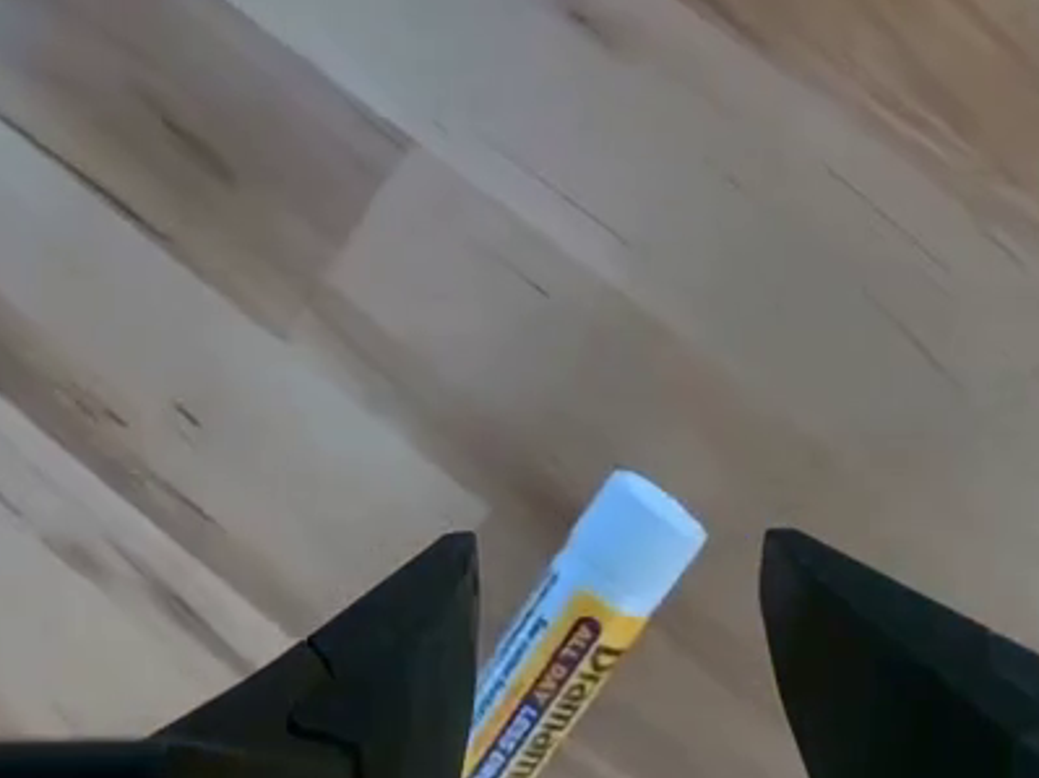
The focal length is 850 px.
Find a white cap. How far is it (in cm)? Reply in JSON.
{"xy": [636, 534], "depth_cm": 13.5}
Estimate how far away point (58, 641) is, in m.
0.168
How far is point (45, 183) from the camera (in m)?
0.160
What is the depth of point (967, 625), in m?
0.077
